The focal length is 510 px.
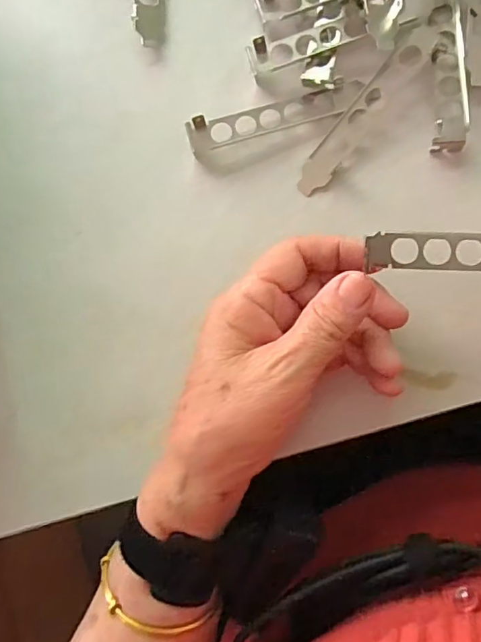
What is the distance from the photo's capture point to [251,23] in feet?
1.028

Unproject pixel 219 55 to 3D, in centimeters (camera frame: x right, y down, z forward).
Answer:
(-1.4, -17.2, 31.6)

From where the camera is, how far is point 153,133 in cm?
32.0

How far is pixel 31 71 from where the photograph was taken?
0.333 metres

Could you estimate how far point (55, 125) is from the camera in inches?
12.96

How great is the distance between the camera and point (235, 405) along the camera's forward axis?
0.233 m

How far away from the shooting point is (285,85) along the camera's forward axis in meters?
0.301

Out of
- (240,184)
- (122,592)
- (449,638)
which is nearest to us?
(449,638)

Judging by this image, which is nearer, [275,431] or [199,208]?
[275,431]

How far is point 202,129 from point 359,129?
0.316 feet

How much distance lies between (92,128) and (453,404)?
280 mm

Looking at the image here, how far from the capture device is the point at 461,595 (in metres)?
0.249

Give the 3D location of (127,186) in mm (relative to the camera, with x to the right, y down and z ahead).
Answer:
(-71, -86, 320)

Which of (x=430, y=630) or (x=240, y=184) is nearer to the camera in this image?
(x=430, y=630)

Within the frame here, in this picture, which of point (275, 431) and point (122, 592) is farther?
point (122, 592)

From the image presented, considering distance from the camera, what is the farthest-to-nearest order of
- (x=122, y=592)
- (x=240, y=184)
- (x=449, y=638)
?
(x=240, y=184), (x=122, y=592), (x=449, y=638)

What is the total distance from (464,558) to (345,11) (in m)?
0.314

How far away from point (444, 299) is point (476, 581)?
0.477 feet

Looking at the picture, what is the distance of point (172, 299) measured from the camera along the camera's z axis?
31.2cm

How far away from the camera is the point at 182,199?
312mm

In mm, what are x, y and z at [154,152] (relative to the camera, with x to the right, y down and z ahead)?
(-54, -108, 318)

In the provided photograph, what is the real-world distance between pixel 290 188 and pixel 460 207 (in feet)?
0.334

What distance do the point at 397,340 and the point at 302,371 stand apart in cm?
8.3
